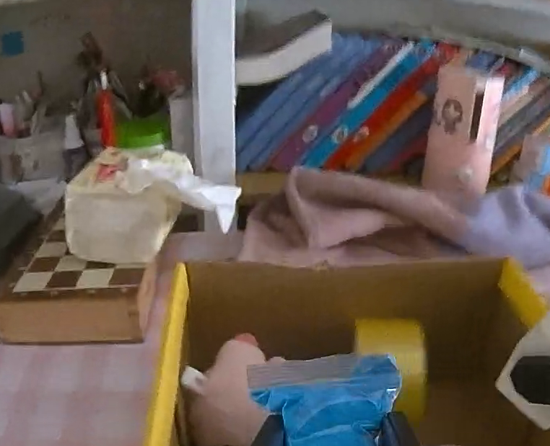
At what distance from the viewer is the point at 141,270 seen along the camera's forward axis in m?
0.471

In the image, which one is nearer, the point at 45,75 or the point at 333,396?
the point at 333,396

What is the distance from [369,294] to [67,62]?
0.687 meters

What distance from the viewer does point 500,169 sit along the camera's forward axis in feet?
2.304

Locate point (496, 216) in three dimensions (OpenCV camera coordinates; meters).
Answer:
(0.243, -0.011, 0.559)

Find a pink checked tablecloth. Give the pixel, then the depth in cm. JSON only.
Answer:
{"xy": [50, 398], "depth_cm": 39.2}

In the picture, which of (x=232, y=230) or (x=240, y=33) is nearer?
(x=232, y=230)

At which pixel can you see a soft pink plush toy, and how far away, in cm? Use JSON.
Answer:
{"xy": [227, 383], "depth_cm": 31.0}

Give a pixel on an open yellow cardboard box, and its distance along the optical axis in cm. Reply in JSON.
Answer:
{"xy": [166, 369], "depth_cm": 26.3}

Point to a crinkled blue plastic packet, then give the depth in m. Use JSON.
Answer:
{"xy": [332, 434], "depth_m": 0.123}

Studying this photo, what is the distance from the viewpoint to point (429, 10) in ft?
2.531

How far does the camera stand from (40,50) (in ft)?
2.668

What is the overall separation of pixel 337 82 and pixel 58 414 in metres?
0.501

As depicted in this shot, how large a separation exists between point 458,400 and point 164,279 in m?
0.313

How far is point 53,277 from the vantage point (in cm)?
46.5

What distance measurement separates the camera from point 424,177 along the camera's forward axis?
673mm

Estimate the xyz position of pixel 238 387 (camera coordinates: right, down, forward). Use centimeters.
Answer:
(-2.3, 9.7, 31.0)

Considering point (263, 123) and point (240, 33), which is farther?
point (240, 33)

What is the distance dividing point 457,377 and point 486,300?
74 millimetres

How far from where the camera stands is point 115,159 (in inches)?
19.58

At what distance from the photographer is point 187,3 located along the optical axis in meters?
0.779
